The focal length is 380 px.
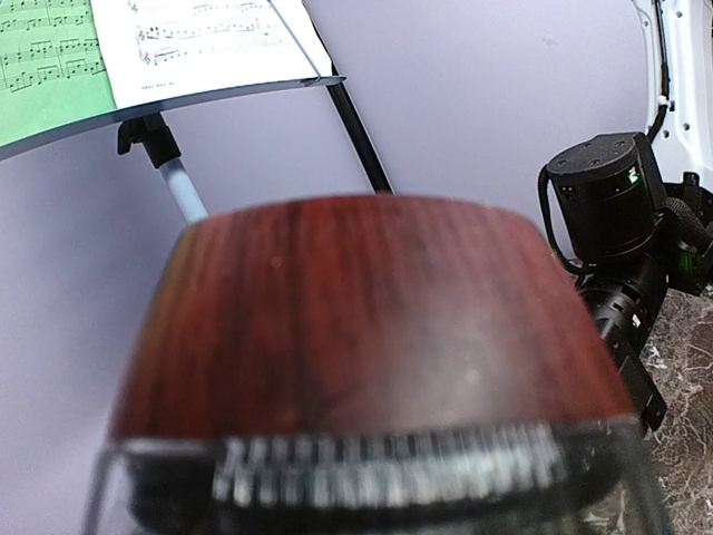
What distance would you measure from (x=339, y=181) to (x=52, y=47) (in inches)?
28.95

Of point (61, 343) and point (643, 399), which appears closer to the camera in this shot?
point (643, 399)

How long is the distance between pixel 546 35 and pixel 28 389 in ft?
3.420

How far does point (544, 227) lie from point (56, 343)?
0.929 metres

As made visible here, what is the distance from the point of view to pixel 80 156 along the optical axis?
50.7 cm

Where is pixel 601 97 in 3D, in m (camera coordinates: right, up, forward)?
(0.444, 0.299, 0.519)

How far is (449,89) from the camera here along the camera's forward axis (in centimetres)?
71.3

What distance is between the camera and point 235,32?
10.25 inches

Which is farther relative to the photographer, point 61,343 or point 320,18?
point 320,18

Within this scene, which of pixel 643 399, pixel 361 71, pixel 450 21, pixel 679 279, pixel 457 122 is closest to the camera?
pixel 643 399

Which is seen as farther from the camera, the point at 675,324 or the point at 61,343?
the point at 61,343

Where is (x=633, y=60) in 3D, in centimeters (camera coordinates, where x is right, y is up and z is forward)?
(47.4, 34.4, 44.2)

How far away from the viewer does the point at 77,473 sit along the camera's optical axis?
0.458 meters

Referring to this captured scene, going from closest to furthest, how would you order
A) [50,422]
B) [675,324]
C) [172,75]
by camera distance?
[172,75]
[675,324]
[50,422]

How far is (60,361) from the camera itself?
47.3cm

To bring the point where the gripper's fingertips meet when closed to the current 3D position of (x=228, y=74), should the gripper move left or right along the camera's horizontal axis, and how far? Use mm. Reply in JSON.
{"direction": "left", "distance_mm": 92}

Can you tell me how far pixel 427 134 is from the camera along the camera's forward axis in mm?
806

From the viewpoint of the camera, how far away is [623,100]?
0.492 meters

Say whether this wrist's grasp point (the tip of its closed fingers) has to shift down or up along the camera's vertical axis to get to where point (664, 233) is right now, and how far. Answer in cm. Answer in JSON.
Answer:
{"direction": "up", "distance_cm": 7.7}

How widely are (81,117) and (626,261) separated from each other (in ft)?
1.109

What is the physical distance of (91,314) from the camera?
20.32 inches

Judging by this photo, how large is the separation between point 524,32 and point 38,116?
0.715 meters

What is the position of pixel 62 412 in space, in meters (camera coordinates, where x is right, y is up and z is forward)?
(-0.453, -0.229, 0.463)

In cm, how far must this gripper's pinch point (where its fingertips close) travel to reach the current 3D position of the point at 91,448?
62.3

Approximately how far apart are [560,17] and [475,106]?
0.847ft

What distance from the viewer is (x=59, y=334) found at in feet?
1.563

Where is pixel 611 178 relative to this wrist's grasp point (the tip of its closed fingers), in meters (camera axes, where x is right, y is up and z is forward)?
(0.134, 0.100, 0.068)
